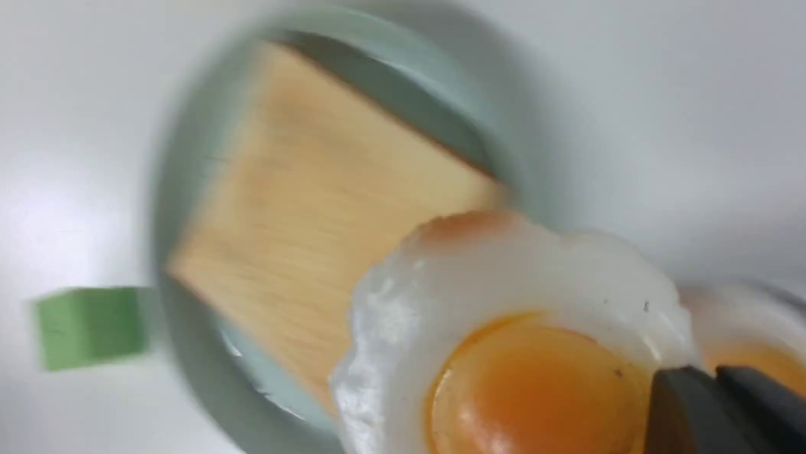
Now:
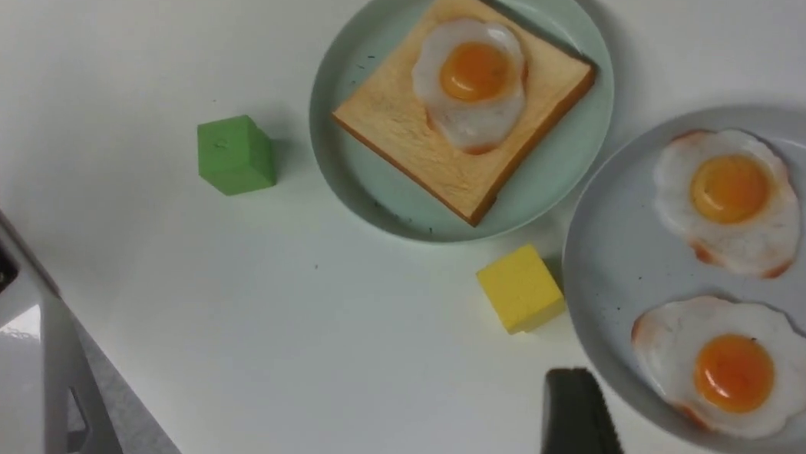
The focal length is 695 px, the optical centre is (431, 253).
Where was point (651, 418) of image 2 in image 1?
out of view
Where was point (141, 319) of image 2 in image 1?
out of view
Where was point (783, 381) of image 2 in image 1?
out of view
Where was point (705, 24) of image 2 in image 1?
[701, 59]
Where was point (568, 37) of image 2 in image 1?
[470, 114]
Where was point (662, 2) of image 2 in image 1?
[624, 22]
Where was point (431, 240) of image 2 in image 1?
out of view
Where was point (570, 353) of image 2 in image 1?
out of view
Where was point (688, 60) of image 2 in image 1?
[671, 134]
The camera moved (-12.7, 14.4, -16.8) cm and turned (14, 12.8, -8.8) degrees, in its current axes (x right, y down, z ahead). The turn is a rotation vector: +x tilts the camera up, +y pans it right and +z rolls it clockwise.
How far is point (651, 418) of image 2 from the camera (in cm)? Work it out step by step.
Match in image 1: out of view, so can't triangulate
Depth ≈ 35.1 cm
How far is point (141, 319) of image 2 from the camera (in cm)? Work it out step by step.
Match in image 1: out of view, so can't triangulate
Depth ≈ 45.2 cm
